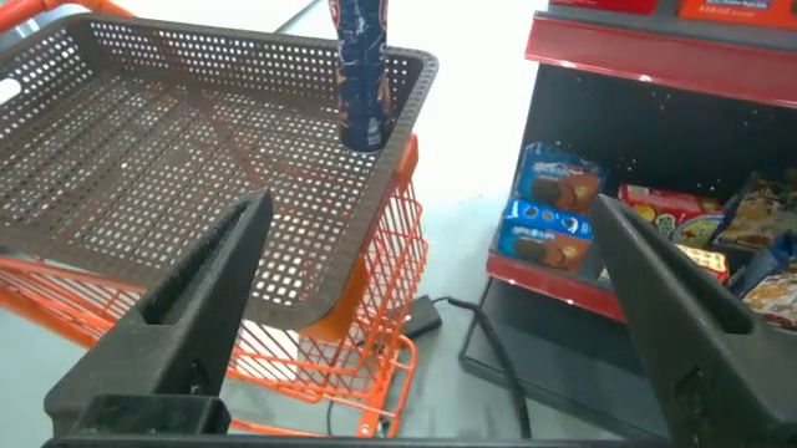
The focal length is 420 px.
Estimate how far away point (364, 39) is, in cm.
36.5
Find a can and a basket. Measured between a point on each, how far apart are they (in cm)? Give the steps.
Can: pixel (361, 20), depth ≈ 35.2 cm
Basket: pixel (167, 117), depth ≈ 52.4 cm
Difference across the image ≈ 26.1 cm
Depth difference = 52.4 - 35.2 = 17.2 cm
Total distance = sqrt(difference across the image^2 + depth difference^2) = sqrt(26.1^2 + 17.2^2) = 31.3 cm
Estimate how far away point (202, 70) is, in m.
0.557
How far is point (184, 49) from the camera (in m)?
0.543
